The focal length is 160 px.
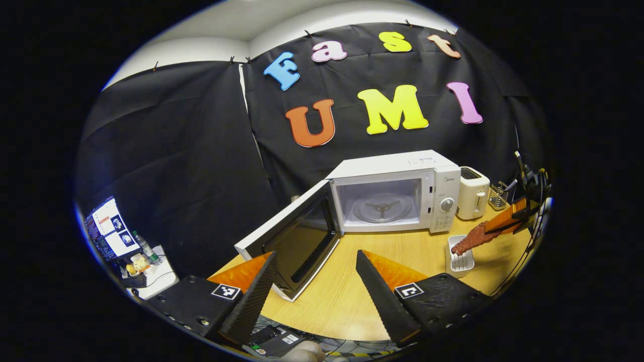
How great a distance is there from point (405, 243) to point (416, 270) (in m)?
0.124

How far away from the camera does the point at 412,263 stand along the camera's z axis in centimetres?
33.3

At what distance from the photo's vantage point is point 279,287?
26.6 cm

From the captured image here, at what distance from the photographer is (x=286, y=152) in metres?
0.959

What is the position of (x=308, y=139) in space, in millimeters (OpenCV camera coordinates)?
(-73, -291, 912)

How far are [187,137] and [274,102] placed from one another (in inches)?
23.59

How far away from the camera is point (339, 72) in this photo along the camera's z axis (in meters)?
0.710

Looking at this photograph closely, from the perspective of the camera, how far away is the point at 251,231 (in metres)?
0.966

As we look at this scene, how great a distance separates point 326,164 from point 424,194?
2.026ft

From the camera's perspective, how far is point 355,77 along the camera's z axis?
699 mm

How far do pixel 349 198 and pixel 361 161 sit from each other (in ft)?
0.570

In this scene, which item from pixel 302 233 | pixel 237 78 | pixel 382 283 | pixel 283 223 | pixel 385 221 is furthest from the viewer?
pixel 237 78

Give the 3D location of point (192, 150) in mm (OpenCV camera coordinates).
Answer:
(-733, -212, 686)

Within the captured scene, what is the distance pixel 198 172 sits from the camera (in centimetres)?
72.7

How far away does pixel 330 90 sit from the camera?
2.532ft

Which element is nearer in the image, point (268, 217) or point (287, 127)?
point (287, 127)

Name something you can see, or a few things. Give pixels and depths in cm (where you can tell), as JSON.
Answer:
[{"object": "white toaster", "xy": [473, 193]}, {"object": "tray", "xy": [459, 254]}, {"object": "white microwave", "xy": [397, 193], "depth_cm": 64.6}, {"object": "screen", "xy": [110, 234]}, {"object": "glass turntable", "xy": [381, 208]}]

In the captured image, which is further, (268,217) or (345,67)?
(268,217)
